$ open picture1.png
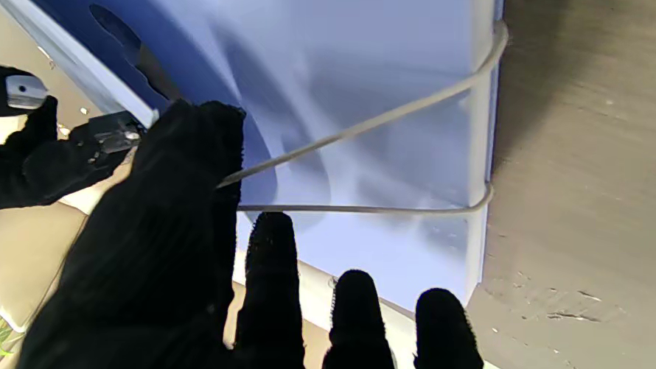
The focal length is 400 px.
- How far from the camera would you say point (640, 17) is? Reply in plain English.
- The depth of point (640, 17) is 0.091 meters.
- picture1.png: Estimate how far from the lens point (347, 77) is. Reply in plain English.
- From where the picture was taken, point (347, 77) is about 0.132 meters away.
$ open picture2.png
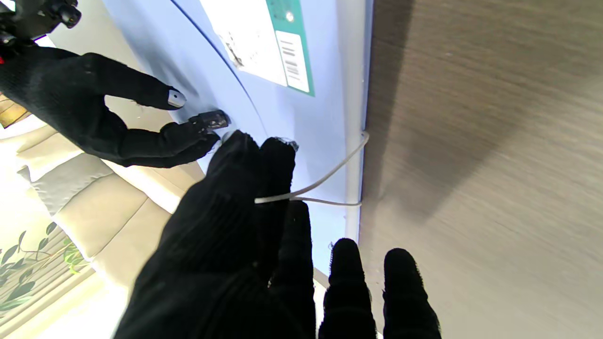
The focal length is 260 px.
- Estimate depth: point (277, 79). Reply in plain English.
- The camera depth at point (277, 79) is 0.155 meters.
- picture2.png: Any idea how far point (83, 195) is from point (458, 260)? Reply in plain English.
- Measured point to point, point (83, 195) and point (458, 260) are 0.914 meters apart.
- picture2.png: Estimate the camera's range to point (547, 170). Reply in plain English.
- The camera depth at point (547, 170) is 0.107 meters.
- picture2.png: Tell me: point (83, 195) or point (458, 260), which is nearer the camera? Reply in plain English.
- In the depth comparison of point (83, 195) and point (458, 260), the closer one is point (458, 260).
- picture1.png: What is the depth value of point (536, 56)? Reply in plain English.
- The distance between the lens and point (536, 56) is 0.110 meters.
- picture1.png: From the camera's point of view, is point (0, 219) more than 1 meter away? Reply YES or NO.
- NO.
